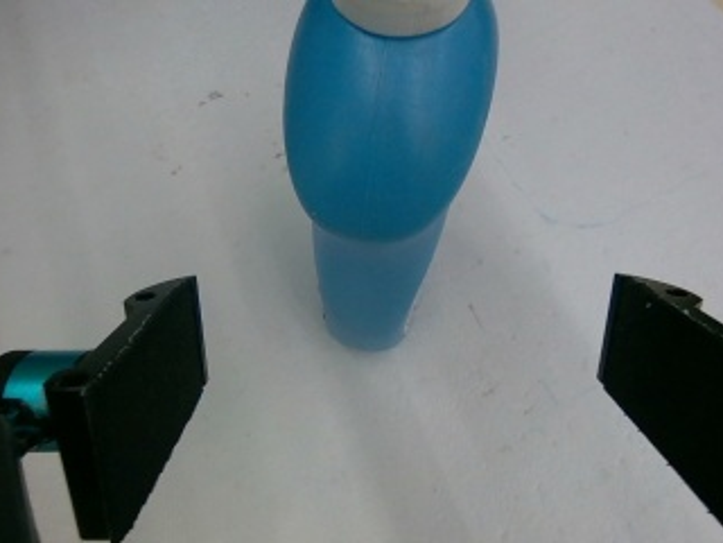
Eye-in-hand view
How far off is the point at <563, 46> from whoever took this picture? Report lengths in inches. approx. 13.0 inches
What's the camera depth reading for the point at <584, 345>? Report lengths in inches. approx. 10.1 inches
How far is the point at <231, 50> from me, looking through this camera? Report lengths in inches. approx. 12.9 inches
